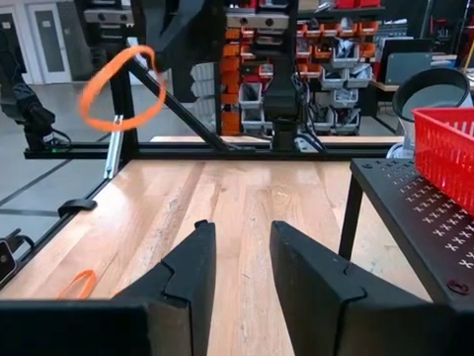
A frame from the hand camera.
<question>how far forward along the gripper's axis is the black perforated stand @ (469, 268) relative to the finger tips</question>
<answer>Approximately 0.056 m</answer>
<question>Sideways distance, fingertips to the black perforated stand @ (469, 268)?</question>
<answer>Right by 0.137 m</answer>
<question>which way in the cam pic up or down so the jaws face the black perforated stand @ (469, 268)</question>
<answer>Down</answer>
